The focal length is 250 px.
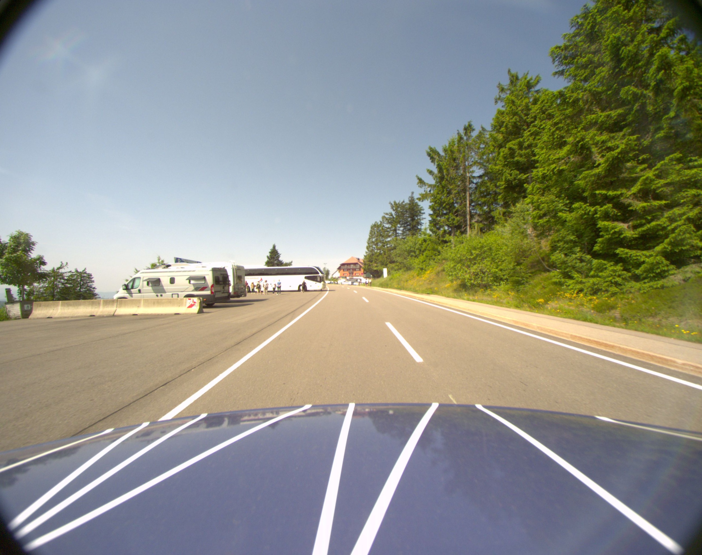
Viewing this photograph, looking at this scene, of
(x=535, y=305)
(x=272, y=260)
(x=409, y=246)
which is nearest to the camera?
(x=535, y=305)

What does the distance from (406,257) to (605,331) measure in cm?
3303

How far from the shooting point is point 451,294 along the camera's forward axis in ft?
60.1

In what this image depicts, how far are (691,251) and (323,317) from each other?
43.5ft

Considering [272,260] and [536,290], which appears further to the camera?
[272,260]

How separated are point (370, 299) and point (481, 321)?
10138 mm

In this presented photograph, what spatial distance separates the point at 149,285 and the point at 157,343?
10.4 metres

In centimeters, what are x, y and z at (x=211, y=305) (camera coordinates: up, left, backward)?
(-164, 925, -1622)

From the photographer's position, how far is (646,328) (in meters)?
7.28

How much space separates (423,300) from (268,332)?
1177cm

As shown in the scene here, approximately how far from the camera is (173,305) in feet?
40.4

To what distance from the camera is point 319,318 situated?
10.6 meters

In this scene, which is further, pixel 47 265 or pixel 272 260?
pixel 272 260

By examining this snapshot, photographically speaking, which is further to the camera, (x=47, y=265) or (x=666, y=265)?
(x=47, y=265)

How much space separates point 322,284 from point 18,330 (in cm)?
2500

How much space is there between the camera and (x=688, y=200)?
26.9 ft

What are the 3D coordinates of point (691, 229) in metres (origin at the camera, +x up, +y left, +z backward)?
(1.73, -11.64, -8.46)

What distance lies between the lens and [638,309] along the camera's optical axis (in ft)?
25.9

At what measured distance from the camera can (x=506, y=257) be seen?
1445cm

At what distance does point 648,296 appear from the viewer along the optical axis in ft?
26.6

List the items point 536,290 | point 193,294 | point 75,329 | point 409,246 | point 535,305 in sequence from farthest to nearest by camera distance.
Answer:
point 409,246, point 193,294, point 536,290, point 535,305, point 75,329

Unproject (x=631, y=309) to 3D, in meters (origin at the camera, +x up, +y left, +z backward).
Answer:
(-0.97, -9.21, -8.14)

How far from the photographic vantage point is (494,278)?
52.4ft
